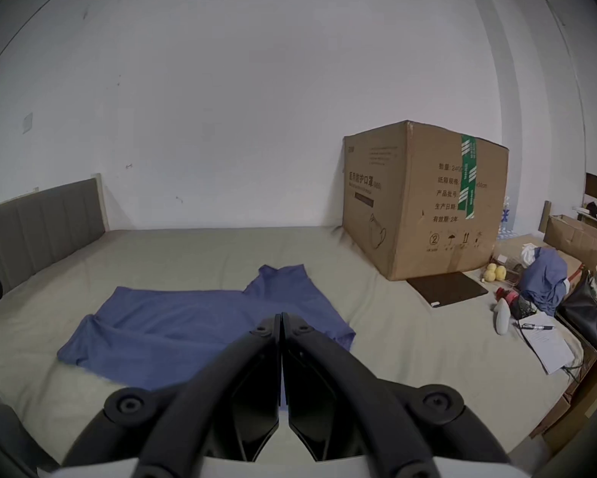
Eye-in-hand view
1. Depth to the spot at pixel (379, 336), please. (Unit: mm)
Somewhere near 437 mm.
2. Camera distance of the spot at pixel (206, 225), in mm?
Close to 1135 mm.
3. closer to camera: the spot at pixel (144, 289) or the spot at pixel (164, 95)?
The nearer one is the spot at pixel (144, 289).
